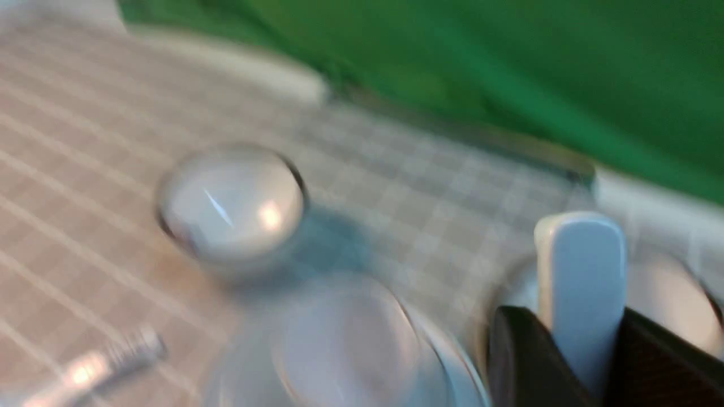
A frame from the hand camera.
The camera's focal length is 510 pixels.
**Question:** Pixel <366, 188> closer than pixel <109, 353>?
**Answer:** No.

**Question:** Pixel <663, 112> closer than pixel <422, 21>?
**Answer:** Yes.

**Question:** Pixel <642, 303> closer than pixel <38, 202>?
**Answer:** Yes.

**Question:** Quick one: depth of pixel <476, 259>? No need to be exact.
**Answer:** 39cm.

